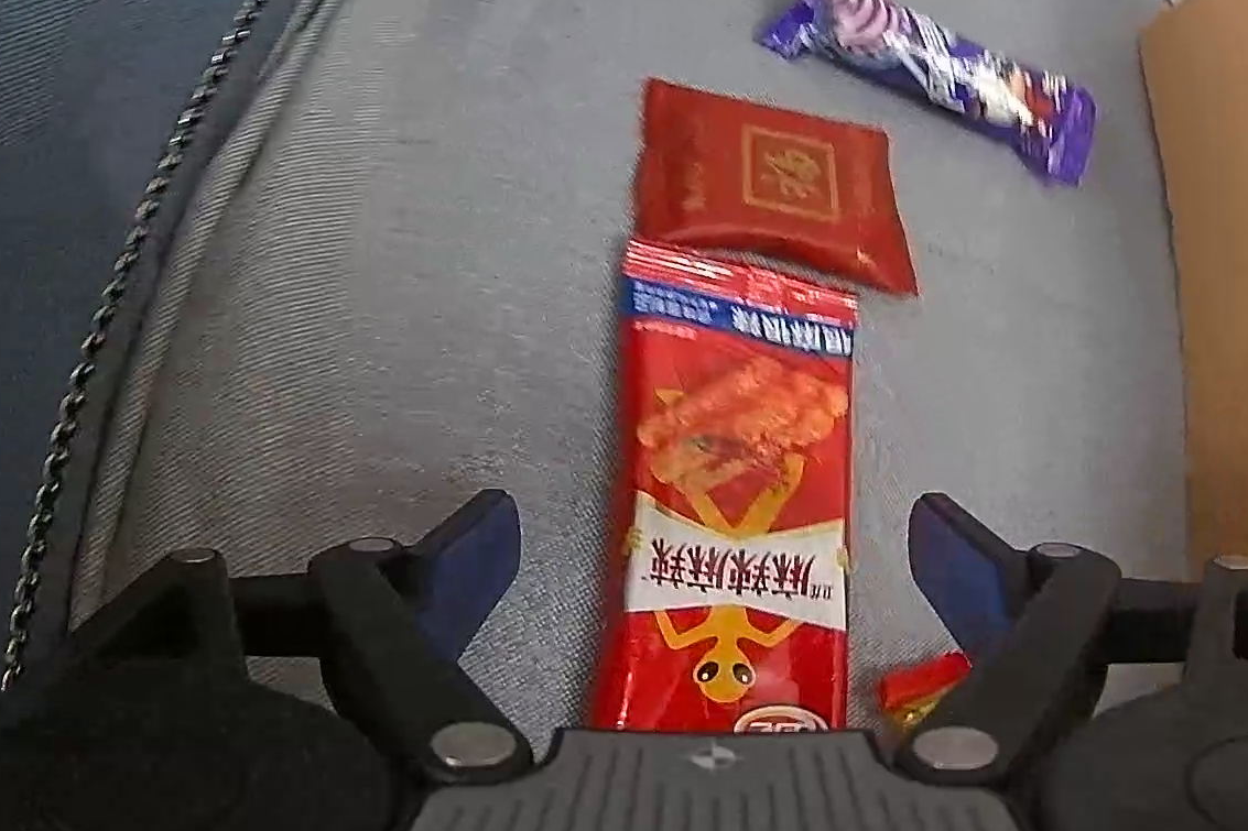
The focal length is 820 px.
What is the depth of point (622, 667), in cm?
15.7
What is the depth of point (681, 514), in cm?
17.4
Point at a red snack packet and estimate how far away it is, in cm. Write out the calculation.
Pixel: (731, 505)
Endpoints: (617, 483), (848, 500)
Span in the image = √((848 - 617)² + (500 - 483)²) = 232 px
Real span ≈ 5.4 cm
Depth = focal length × real span / span in the image = 820 × 5.4 / 232 = 19.1 cm
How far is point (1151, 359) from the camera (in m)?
0.258
